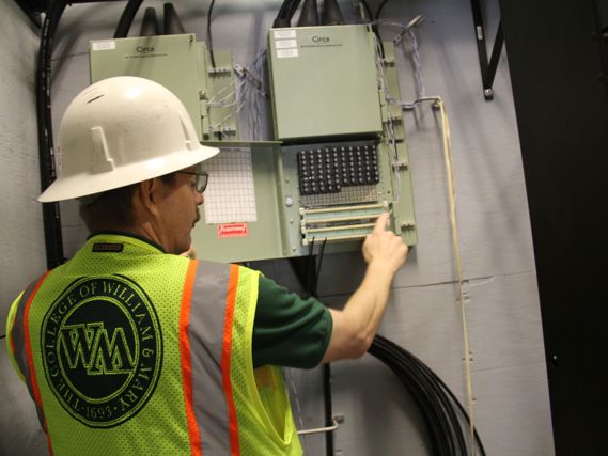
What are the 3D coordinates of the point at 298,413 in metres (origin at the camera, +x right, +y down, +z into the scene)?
(-0.02, 0.66, 1.58)

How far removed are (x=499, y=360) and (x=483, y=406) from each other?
18cm

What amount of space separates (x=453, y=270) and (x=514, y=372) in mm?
446

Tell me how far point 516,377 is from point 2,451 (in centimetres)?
166

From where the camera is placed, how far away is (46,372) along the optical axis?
78cm

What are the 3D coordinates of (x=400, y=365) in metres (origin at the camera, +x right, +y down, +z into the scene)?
(0.33, 0.48, 1.55)

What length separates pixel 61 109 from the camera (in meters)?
1.58

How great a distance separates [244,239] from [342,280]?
0.41m

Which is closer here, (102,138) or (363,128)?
(102,138)

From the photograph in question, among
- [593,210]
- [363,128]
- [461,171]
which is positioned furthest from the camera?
[461,171]

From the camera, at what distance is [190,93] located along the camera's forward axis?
1425 mm

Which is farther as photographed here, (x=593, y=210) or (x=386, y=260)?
(x=386, y=260)

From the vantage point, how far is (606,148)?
86 cm

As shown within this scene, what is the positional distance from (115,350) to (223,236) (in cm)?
72

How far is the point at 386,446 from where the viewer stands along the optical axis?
5.29ft

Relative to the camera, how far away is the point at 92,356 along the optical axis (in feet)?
2.48

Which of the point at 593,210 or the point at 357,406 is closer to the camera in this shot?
the point at 593,210

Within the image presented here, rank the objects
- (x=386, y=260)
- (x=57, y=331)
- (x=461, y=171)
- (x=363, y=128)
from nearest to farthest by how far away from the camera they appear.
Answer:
(x=57, y=331) → (x=386, y=260) → (x=363, y=128) → (x=461, y=171)

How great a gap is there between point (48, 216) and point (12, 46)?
550 mm

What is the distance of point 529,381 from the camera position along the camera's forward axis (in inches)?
66.3

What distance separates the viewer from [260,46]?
165 cm

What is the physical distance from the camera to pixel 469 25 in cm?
174

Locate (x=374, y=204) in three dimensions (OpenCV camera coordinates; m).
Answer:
(0.23, -0.08, 1.47)
